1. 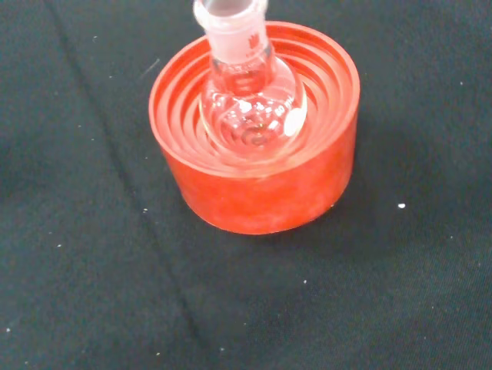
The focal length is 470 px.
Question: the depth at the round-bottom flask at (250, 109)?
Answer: Around 19.7 centimetres

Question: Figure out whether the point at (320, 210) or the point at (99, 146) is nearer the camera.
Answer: The point at (320, 210)

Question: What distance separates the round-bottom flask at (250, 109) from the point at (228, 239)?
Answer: Around 6.4 centimetres

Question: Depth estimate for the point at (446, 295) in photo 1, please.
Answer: Around 19.5 centimetres

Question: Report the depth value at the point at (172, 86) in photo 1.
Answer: Around 22.2 centimetres

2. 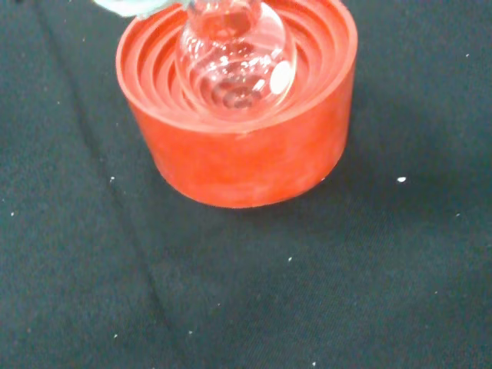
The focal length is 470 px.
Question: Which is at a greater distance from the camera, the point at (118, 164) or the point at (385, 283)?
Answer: The point at (118, 164)

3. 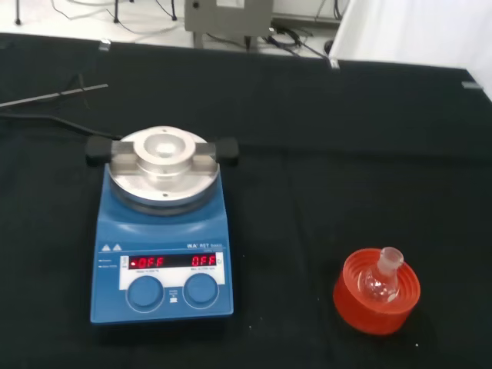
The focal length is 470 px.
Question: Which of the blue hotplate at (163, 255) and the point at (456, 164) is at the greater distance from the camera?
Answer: The point at (456, 164)

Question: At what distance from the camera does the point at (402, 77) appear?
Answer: Around 105.1 centimetres

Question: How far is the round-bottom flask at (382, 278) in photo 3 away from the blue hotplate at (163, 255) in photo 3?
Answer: Around 26.0 centimetres

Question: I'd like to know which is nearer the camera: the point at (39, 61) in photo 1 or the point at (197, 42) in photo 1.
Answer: The point at (197, 42) in photo 1

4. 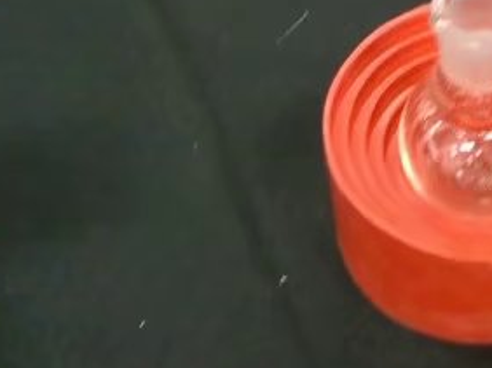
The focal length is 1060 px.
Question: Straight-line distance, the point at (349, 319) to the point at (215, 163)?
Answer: Around 7.5 centimetres

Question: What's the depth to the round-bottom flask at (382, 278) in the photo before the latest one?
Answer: Around 55.5 centimetres

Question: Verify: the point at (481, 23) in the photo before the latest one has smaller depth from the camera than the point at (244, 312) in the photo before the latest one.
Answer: No

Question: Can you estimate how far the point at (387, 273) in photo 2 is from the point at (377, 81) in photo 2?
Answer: Around 10.2 centimetres

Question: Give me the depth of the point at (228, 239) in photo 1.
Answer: Around 22.3 centimetres

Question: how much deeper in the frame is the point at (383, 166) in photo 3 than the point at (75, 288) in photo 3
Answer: Around 24.6 centimetres

